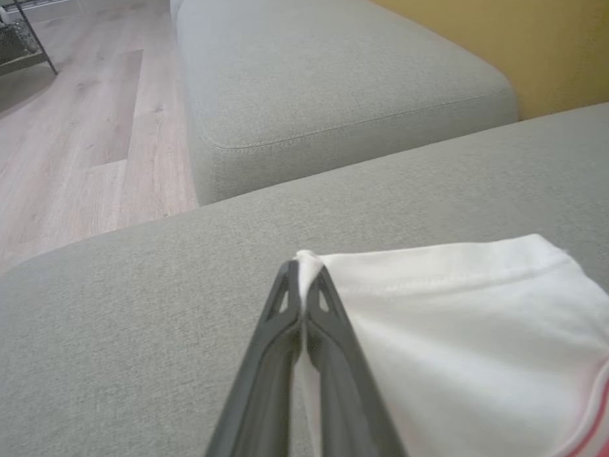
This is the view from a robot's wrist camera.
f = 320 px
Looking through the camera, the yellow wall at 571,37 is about 19 inches away.
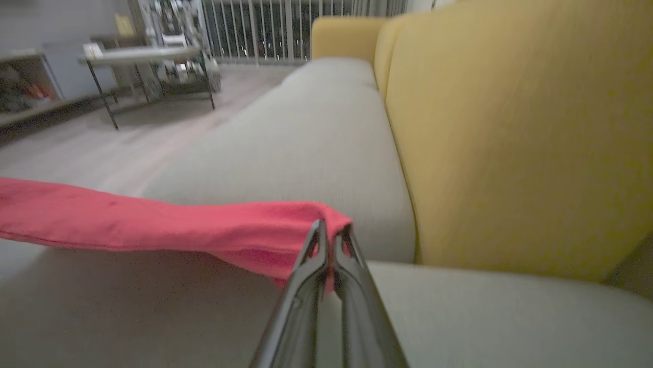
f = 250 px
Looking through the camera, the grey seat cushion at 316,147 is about 24 inches away.
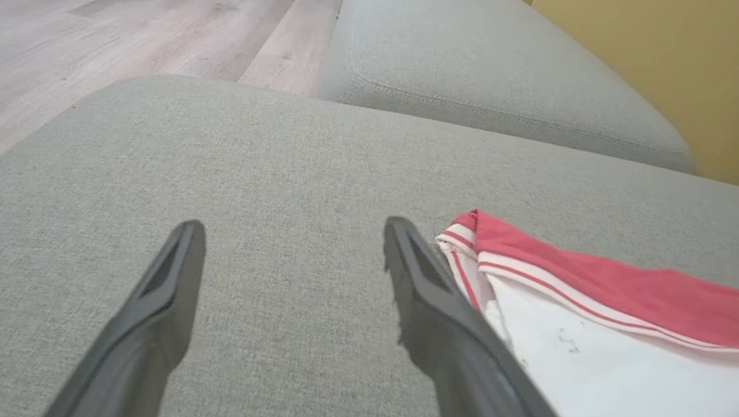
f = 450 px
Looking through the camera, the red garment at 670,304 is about 11 inches away.
